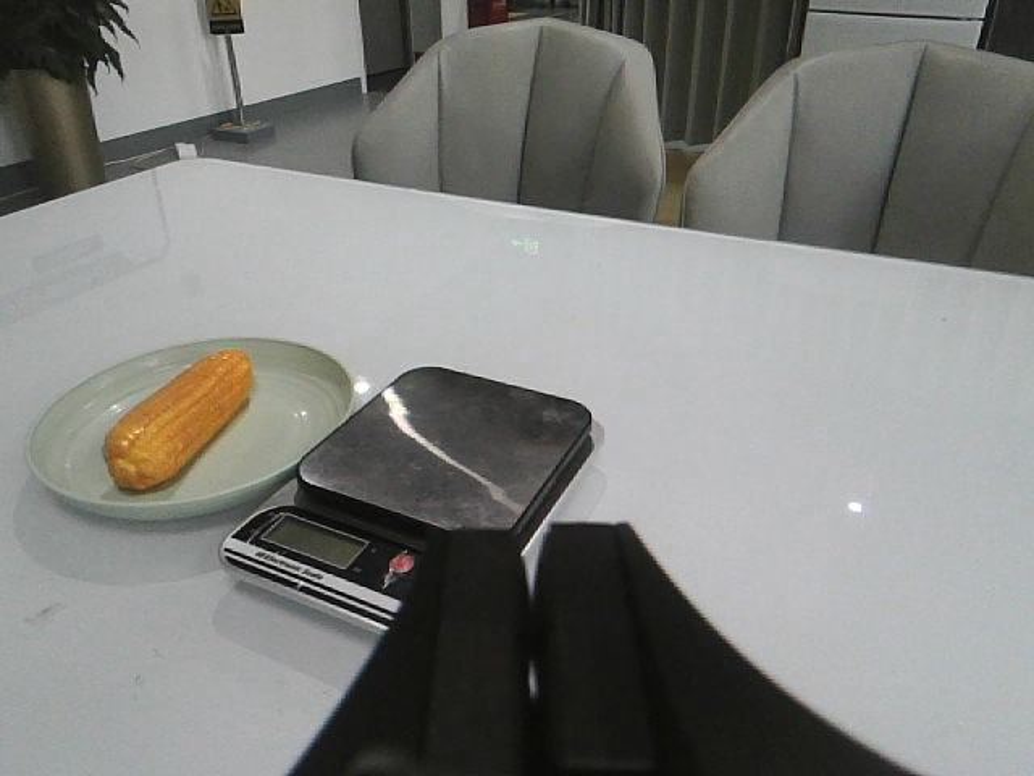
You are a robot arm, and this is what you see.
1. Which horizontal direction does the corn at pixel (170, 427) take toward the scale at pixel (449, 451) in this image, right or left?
right
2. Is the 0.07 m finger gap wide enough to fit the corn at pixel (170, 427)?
yes
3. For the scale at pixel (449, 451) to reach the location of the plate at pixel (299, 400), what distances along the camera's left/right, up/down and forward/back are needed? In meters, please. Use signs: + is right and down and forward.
-0.114, -0.026, 0.103
